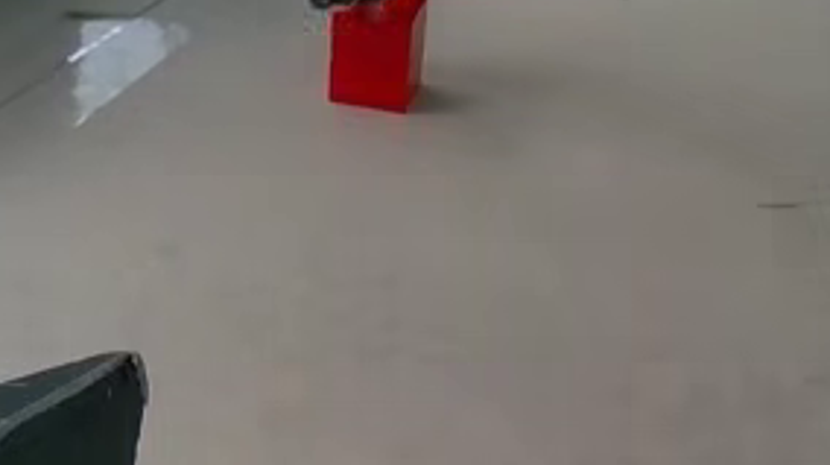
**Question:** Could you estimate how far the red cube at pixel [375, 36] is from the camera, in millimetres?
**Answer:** About 407 millimetres.

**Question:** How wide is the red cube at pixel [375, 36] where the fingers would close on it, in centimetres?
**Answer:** About 3.2 centimetres.

